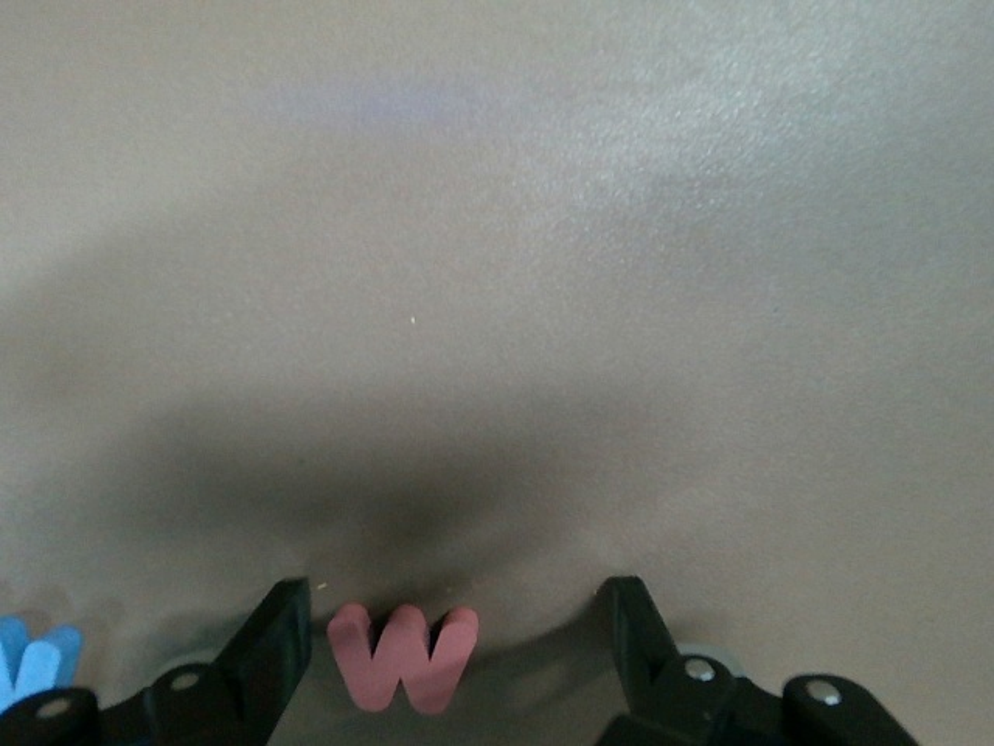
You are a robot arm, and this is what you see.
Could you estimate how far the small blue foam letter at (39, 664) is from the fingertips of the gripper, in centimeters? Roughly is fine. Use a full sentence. The Euclidean distance from the gripper fingertips to the small blue foam letter at (39, 664) is 10 centimeters.
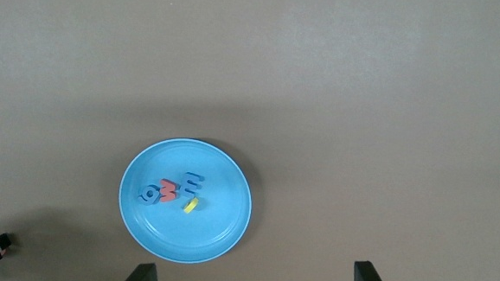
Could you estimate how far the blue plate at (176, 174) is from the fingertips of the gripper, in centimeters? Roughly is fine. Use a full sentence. The Euclidean distance from the gripper fingertips to the blue plate at (176, 174) is 38 centimeters.
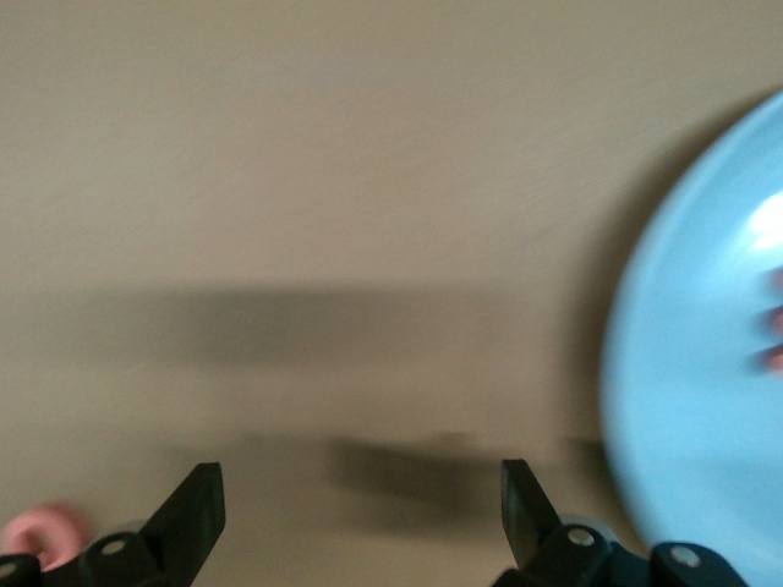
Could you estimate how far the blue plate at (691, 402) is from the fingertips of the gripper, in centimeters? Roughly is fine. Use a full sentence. The Euclidean distance from the gripper fingertips to the blue plate at (691, 402) is 12 centimeters.
